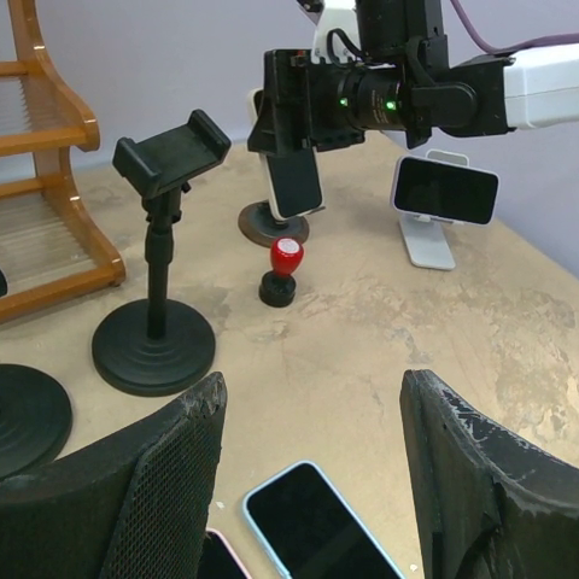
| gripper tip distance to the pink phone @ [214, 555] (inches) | 11.5 |
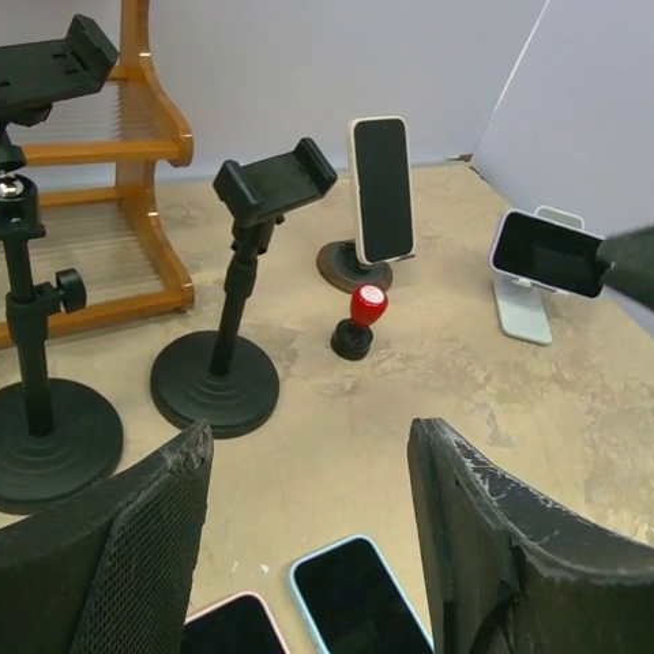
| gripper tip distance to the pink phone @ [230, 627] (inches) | 11.5 |
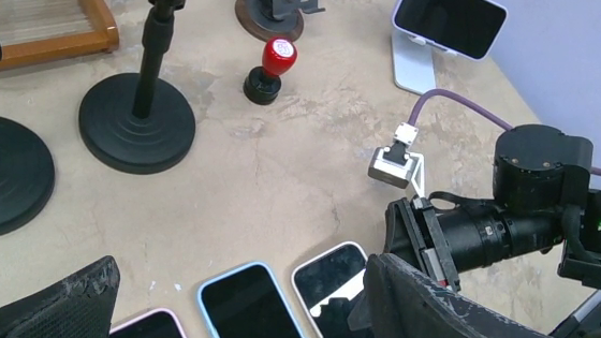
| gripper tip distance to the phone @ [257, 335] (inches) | 10.7 |
